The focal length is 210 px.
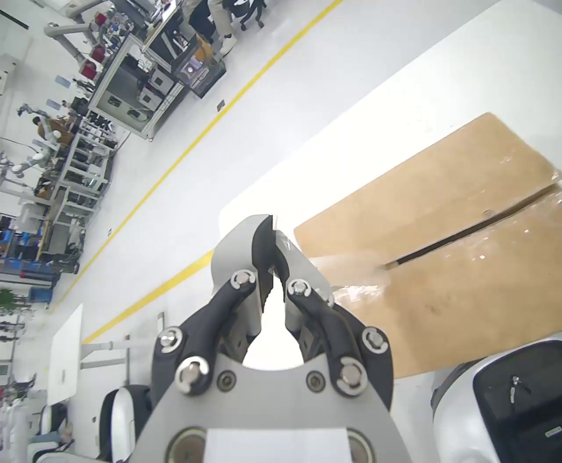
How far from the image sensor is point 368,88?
1.224 metres

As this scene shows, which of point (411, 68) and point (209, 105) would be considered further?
point (209, 105)

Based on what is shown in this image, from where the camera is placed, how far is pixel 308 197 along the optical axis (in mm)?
561

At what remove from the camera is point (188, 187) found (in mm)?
2193

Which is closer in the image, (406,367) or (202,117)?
(406,367)

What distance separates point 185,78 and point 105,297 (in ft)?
9.949

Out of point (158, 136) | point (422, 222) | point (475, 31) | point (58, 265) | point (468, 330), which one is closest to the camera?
point (468, 330)

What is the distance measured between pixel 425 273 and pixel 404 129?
371 millimetres

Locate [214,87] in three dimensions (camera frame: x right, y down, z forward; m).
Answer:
(-0.683, -1.722, 2.403)

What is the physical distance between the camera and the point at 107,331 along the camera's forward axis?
2512mm

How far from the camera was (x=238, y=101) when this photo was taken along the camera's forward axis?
203.5 cm

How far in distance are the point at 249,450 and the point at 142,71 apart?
4.181 m

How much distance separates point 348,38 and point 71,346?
294.8cm

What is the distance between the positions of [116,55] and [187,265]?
2.672 meters

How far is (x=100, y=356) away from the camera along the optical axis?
2284 millimetres

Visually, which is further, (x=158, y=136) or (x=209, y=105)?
(x=158, y=136)

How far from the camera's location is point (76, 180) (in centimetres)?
402.3

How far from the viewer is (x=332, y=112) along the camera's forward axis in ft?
4.379

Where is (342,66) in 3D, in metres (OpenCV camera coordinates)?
(0.477, -1.148, 1.379)

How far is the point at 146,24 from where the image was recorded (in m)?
2.218

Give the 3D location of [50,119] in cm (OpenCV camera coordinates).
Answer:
(-437.2, -226.8, 373.0)

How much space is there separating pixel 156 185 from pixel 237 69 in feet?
5.604

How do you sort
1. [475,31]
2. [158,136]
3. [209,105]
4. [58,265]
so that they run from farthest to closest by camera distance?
[58,265] → [158,136] → [209,105] → [475,31]
